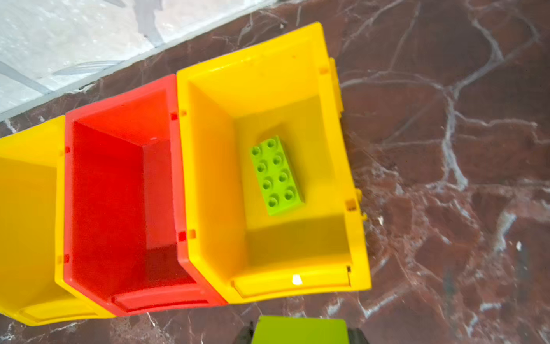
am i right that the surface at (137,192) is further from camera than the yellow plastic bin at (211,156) Yes
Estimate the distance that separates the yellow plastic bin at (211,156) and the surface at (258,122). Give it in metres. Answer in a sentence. The distance separating the yellow plastic bin at (211,156) and the surface at (258,122) is roughly 0.073 m.
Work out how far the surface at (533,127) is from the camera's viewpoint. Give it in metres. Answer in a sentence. Along the camera's viewing axis, the surface at (533,127) is 0.196 m out.
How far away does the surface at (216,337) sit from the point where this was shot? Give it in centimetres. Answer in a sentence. The camera is separated from the surface at (216,337) by 25.4 cm.
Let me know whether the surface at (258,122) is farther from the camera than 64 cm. No
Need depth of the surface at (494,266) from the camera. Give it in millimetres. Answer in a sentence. The surface at (494,266) sits 188 mm from the camera.
